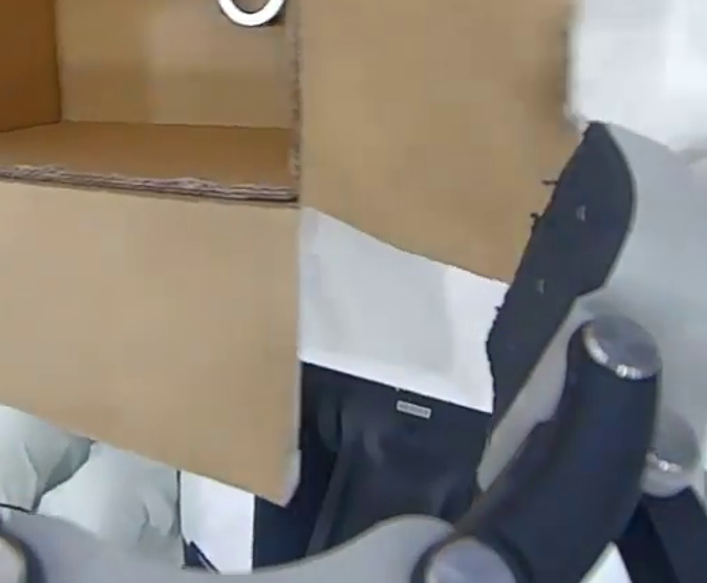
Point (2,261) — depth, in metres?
approximately 0.326 m
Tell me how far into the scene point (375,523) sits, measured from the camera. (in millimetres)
approximately 833 mm
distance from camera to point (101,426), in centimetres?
approximately 31.9 cm
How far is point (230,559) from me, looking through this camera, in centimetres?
approximately 93.6 cm
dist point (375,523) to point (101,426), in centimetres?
approximately 56.9 cm
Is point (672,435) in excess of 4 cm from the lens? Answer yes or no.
yes
